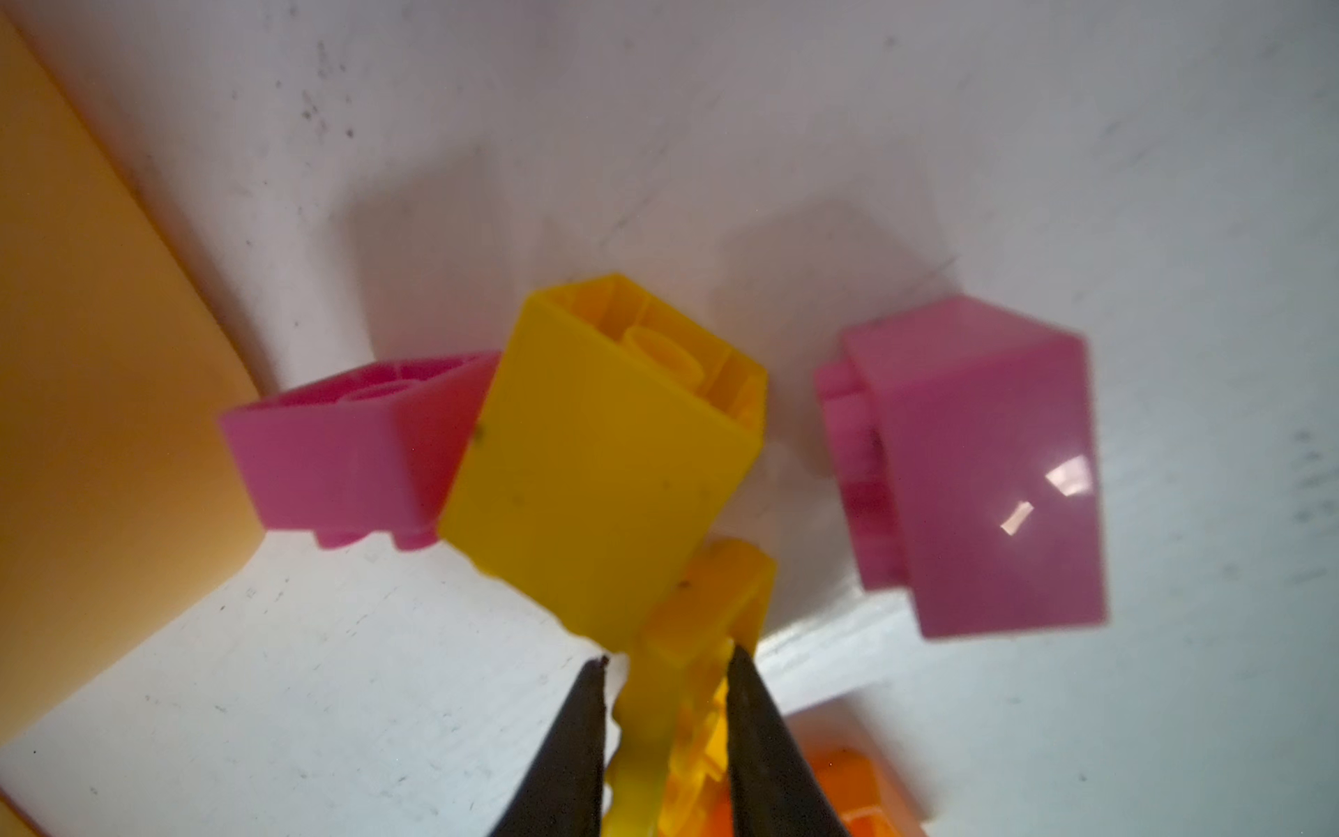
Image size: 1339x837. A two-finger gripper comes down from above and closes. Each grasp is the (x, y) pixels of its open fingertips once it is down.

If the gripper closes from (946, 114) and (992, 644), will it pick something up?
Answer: Yes

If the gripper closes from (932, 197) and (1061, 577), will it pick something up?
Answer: Yes

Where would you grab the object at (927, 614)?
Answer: [[838, 550], [1031, 252]]

